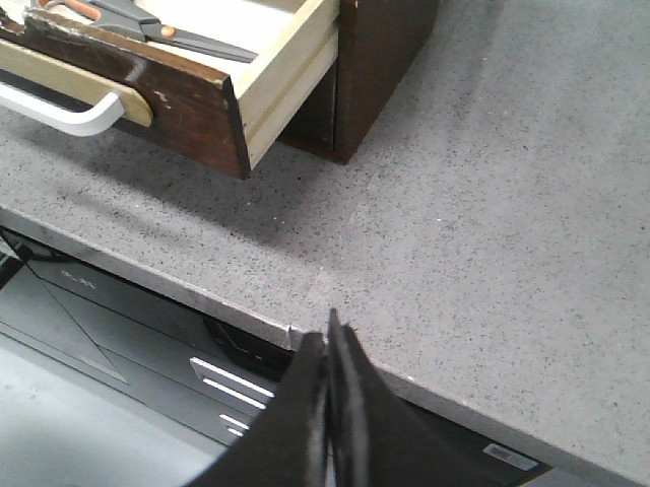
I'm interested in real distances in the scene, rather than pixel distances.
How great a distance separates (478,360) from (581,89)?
35.0 centimetres

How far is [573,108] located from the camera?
52.7cm

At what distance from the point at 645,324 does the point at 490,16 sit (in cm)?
41.8

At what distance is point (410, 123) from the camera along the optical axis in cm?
51.0

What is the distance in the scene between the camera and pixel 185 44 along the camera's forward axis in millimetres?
380

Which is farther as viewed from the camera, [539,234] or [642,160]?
[642,160]

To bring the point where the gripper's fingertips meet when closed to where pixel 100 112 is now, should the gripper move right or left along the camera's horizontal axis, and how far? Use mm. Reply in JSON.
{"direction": "left", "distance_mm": 133}

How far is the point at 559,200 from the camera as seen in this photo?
0.453 m

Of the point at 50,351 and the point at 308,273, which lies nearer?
the point at 308,273

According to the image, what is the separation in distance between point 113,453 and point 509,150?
105.6cm

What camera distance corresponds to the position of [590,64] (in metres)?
0.574

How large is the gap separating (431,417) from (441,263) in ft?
0.455

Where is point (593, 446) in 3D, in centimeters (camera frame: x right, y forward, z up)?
(17.7, 32.9, -14.1)

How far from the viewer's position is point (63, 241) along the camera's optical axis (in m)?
0.448

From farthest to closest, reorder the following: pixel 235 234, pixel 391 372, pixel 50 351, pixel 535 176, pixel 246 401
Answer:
pixel 50 351, pixel 246 401, pixel 535 176, pixel 235 234, pixel 391 372

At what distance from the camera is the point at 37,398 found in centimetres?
118.0

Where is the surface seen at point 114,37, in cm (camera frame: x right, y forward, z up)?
(-11.4, 27.7, 10.7)

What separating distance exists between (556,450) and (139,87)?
349 mm

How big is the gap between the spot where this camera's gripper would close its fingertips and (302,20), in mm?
260

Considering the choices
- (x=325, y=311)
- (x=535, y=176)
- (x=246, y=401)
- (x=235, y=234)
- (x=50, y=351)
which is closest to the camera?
(x=325, y=311)

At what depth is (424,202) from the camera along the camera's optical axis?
449 millimetres

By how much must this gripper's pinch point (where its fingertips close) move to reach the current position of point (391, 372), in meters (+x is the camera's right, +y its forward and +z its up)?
(0.047, 0.242, -0.069)

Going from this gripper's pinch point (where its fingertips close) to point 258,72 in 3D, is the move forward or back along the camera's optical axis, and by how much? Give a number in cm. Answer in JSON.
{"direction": "forward", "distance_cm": 17.3}

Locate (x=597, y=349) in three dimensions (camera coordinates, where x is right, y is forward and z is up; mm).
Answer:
(202, 370, -86)

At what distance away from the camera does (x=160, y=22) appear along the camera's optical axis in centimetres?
39.3

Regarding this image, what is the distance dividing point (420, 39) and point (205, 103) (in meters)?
0.363

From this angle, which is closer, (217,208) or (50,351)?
(217,208)
